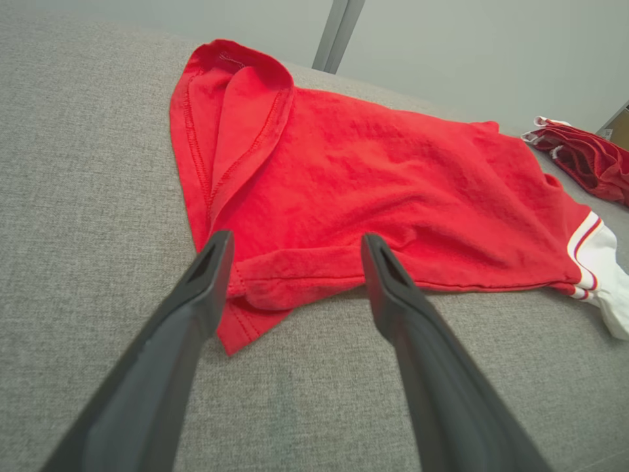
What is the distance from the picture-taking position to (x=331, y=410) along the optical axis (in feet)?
0.488

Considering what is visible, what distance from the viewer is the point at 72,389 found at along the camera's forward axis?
114mm

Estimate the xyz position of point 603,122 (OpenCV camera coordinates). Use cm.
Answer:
(89.3, -35.2, 101.2)

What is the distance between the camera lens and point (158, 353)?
0.208ft

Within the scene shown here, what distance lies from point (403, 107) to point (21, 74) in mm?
378

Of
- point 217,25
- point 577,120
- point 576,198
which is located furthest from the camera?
point 577,120

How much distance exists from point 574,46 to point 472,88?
261mm

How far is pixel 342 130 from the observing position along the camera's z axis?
0.774 ft

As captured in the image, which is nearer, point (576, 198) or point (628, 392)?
point (628, 392)

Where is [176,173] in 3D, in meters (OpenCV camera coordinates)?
(-0.085, -0.039, 0.189)

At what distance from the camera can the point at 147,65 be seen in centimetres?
25.8

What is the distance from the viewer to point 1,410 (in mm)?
102

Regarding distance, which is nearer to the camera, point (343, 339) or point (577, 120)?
point (343, 339)

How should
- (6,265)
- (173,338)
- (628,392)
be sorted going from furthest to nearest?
(628,392)
(6,265)
(173,338)

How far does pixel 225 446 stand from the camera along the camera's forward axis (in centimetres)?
12.6

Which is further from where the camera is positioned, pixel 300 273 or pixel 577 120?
pixel 577 120

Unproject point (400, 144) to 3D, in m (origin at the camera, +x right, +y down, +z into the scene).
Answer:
(0.061, -0.066, 0.233)

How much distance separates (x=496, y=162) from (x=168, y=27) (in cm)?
63.7

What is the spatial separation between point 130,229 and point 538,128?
532 mm

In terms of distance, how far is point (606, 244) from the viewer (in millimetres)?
300

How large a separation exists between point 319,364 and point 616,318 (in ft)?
0.769

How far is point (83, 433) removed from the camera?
0.050m

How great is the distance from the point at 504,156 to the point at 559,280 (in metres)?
0.101
